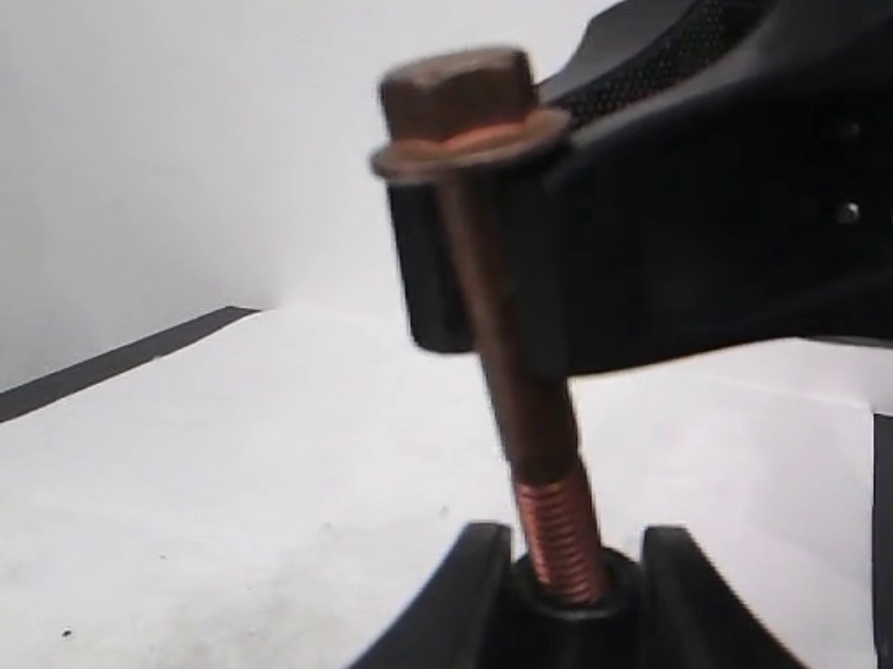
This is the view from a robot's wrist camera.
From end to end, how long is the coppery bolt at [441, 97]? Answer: 15mm
